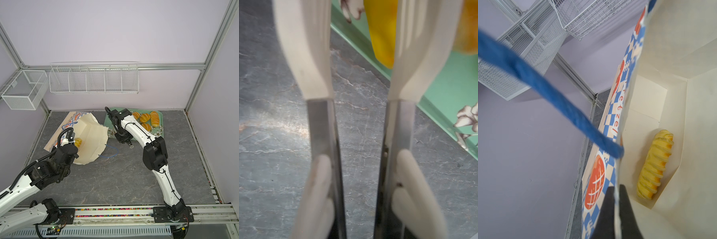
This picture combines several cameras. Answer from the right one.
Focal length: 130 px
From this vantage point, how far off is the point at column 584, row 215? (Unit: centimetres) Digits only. 11.7
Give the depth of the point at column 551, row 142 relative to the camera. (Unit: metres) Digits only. 0.515
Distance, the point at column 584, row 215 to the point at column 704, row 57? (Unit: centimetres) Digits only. 24.3
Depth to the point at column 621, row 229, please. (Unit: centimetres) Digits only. 6.2
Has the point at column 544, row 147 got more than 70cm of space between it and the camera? No.
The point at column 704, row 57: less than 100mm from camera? No.
